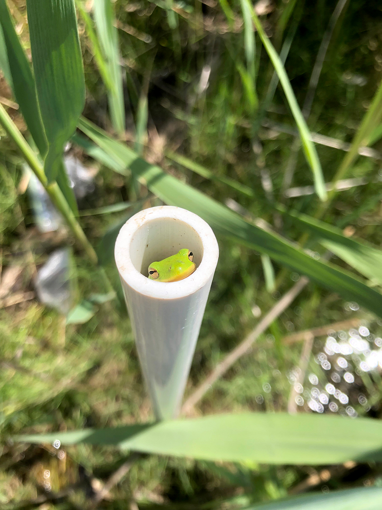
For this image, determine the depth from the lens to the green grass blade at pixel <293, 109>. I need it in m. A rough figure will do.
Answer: 0.27
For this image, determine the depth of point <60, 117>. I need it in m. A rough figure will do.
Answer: 0.18
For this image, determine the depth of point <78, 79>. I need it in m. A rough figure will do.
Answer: 0.17
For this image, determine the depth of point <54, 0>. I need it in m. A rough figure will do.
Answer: 0.15
